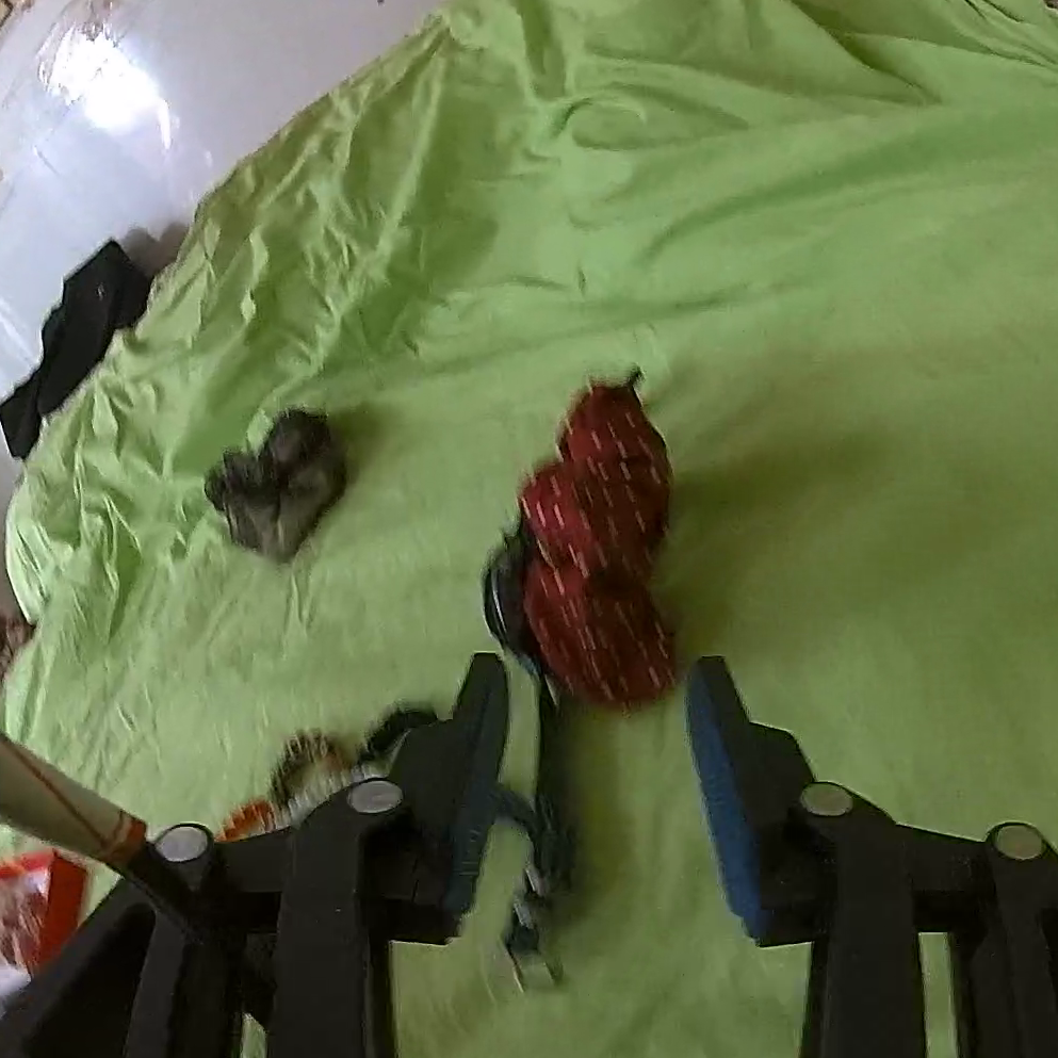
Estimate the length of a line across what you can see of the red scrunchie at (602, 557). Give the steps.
Real size ≈ 9.2 cm
Edge pixels: (591, 385), (600, 704)
Size in pixels = sqrt((600 - 591)^2 + (704 - 385)^2) = 319 px
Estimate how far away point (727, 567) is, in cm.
19.1
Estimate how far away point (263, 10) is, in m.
0.496
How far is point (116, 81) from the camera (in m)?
0.499
